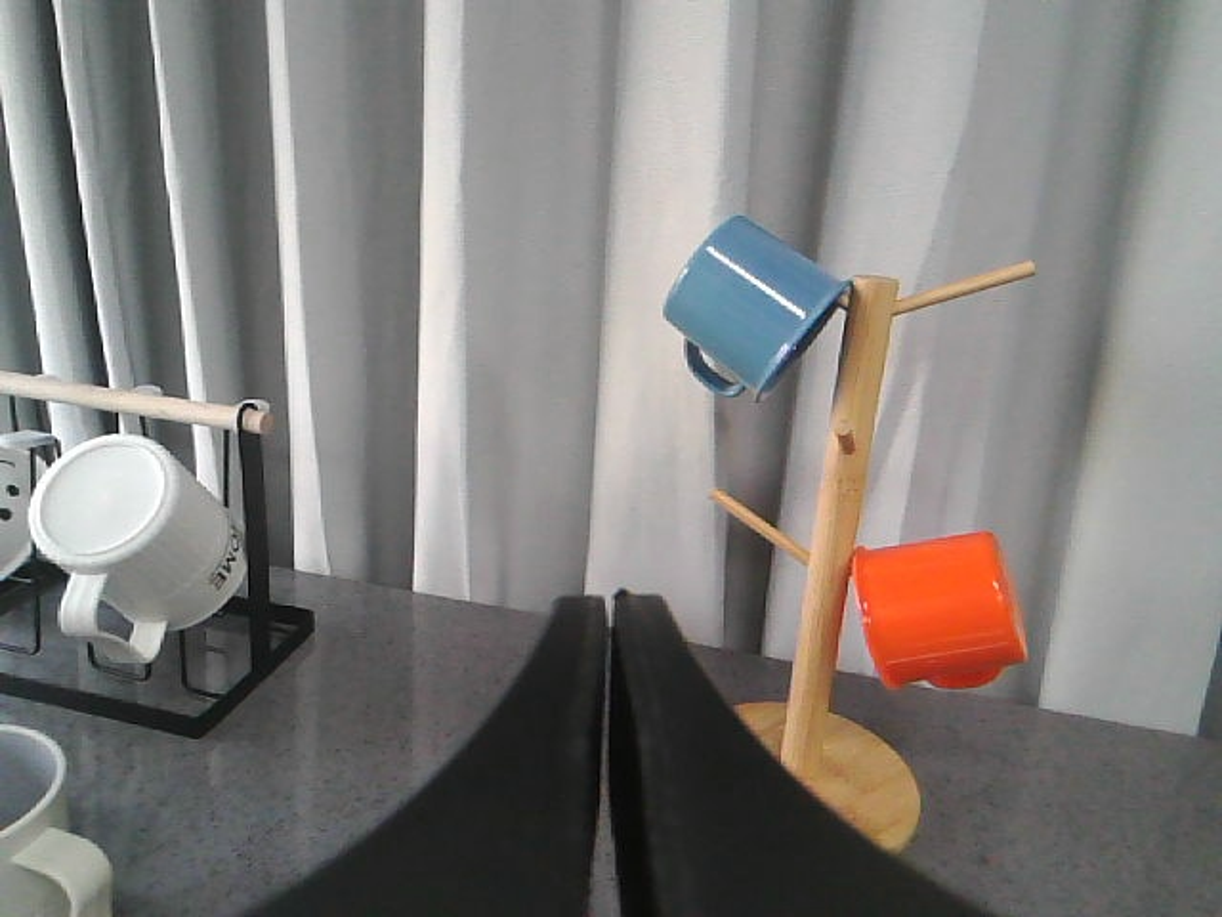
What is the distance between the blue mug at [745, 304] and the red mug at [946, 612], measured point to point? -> approximately 17.7 cm
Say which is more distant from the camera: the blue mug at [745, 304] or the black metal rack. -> the black metal rack
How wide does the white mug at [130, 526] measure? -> approximately 11.4 cm
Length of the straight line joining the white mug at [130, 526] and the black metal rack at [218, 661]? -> approximately 15.4 cm
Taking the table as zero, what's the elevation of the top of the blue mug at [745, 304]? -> approximately 30.1 cm
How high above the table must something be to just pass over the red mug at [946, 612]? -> approximately 16.2 cm
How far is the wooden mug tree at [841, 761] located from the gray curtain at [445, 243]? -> approximately 40.4 cm
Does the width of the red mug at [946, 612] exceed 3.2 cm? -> yes
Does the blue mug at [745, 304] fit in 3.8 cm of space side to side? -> no
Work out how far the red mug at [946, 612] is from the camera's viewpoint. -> approximately 45.7 cm
